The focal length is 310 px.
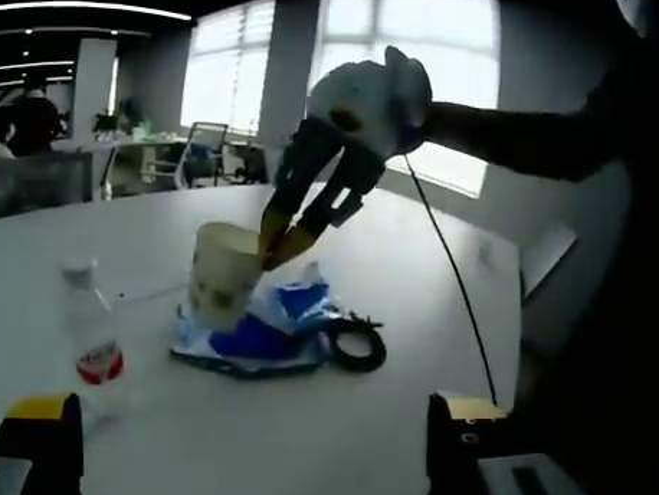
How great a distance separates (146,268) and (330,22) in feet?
10.21

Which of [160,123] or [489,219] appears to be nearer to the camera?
[489,219]

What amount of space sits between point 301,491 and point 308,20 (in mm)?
3511

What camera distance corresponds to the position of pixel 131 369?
29.2cm

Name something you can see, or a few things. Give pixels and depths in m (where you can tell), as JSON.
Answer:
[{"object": "clear plastic water bottle", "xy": [91, 346]}, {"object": "tall cream paper cup", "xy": [222, 288], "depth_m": 0.239}]

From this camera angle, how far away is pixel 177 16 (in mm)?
3285

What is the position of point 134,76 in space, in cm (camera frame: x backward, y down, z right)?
(-427.5, -336.0, -351.6)

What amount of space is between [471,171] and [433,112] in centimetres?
212.4

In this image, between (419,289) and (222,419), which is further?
(419,289)

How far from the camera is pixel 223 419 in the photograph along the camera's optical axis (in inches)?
10.86

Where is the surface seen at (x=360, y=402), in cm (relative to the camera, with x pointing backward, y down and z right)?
(-34.3, 18.9, 4.5)

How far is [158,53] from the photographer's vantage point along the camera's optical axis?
387.2 cm

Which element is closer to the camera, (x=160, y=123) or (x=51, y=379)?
(x=51, y=379)

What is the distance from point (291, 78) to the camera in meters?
2.89

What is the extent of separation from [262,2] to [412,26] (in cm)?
205.1

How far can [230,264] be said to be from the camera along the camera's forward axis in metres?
0.23

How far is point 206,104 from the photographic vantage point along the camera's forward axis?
3.77 meters

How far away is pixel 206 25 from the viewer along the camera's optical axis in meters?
3.44
